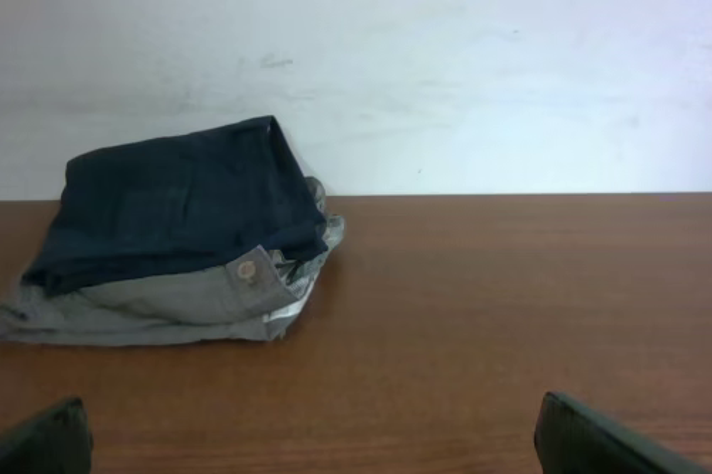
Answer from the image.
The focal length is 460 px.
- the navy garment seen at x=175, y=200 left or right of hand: left
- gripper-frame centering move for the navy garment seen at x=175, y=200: left 137 mm; down 76 mm
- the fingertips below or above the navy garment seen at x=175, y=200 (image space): below
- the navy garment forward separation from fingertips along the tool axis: 352 mm
